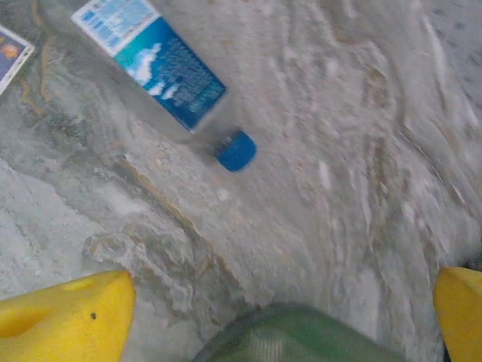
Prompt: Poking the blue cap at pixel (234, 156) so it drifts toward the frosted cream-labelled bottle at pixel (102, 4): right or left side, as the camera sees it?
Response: Right.

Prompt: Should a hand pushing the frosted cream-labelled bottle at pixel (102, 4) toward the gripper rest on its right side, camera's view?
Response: No.

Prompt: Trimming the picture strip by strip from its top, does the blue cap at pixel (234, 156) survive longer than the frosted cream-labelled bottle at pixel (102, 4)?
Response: Yes.

